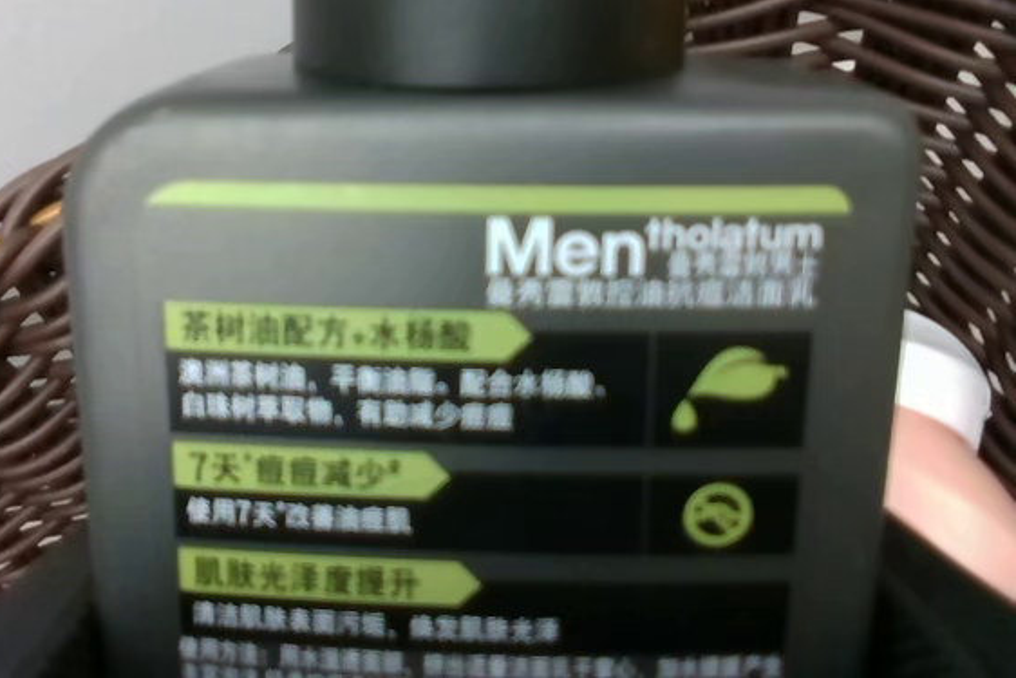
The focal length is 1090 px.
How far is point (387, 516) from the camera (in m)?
0.078
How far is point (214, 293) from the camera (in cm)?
7.5
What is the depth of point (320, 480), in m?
0.077
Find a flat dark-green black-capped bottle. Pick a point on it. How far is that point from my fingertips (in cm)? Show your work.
Where the fingertips would meet: pixel (475, 516), depth ≈ 12.4 cm
Flat dark-green black-capped bottle: pixel (483, 355), depth ≈ 7.4 cm
Forward = object depth − fingertip depth = 7.4 − 12.4 = -5.0 cm
Right of the fingertips ≈ -0.1 cm
Down from the fingertips ≈ -2.3 cm
Straight-line distance = √(forward² + right² + down²) = √((-5.0)² + (-0.1)² + (-2.3)²) = 5.5 cm
